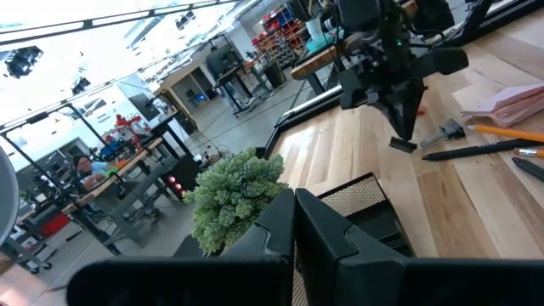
**Question:** How far left/right must the TCP travel to sit in line with the orange pencil near (518, 134)? Reply in plain English.
**Answer:** Roughly 25.9 centimeters right.

**Question:** How far do the arm's fingertips sit from the black pen near (522, 162)? Reply in plain English.
**Answer:** Distance is 28.9 centimeters.

